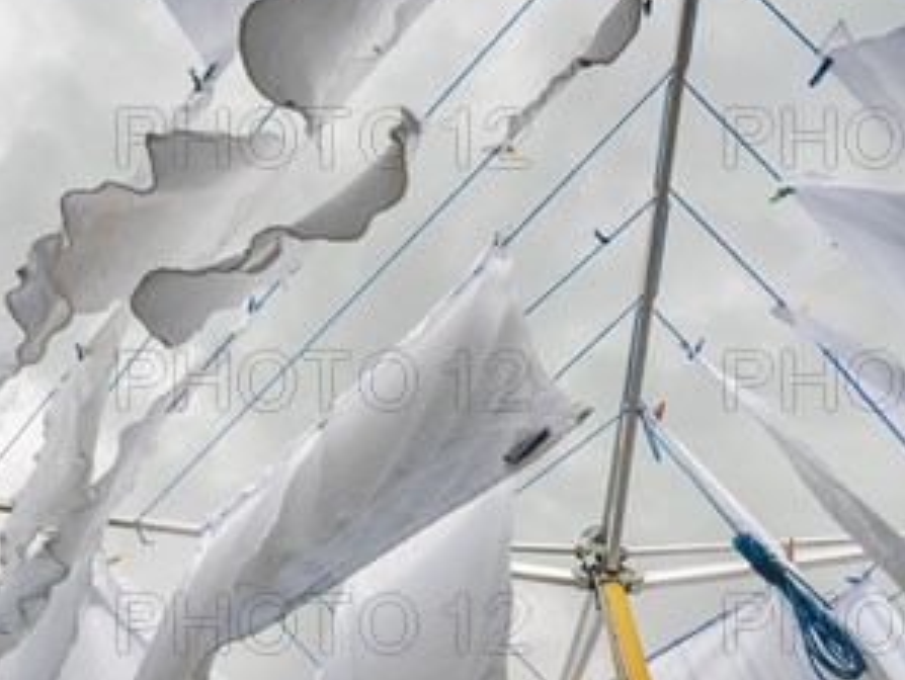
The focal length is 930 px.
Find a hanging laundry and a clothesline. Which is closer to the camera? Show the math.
Hanging laundry: pixel (332, 517), depth ≈ 101.7 cm
Clothesline: pixel (375, 277), depth ≈ 162.3 cm
Compare the depths: 101.7 < 162.3
Closer to the camera: hanging laundry
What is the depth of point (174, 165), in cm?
88.0
